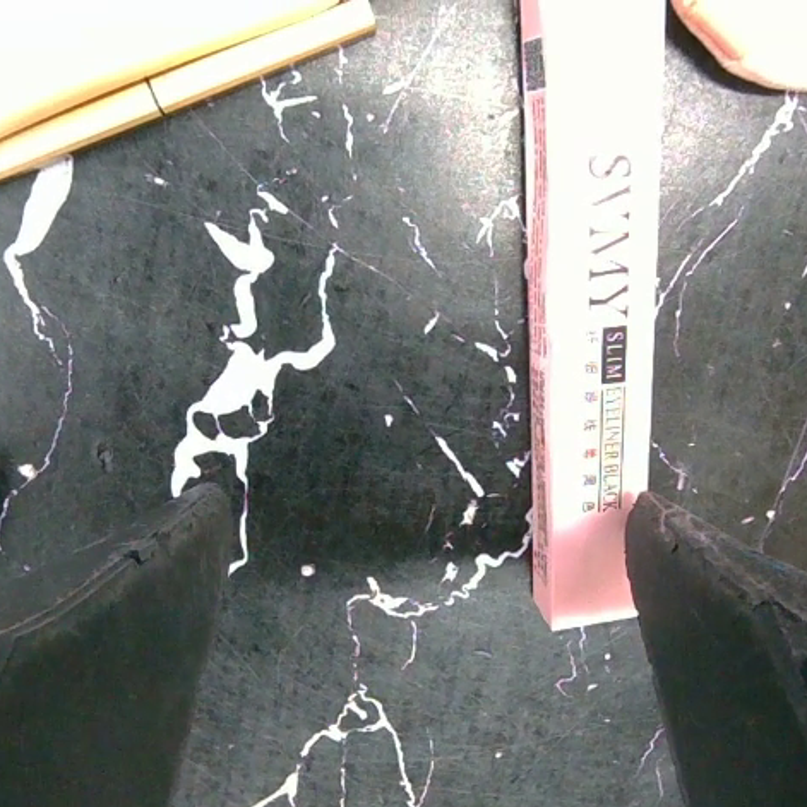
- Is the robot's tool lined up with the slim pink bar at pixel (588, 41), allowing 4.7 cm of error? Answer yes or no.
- No
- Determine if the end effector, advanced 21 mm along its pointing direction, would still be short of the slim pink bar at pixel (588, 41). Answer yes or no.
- Yes
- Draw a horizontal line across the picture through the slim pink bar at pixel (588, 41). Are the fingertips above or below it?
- Below
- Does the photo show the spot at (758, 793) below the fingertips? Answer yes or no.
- Yes
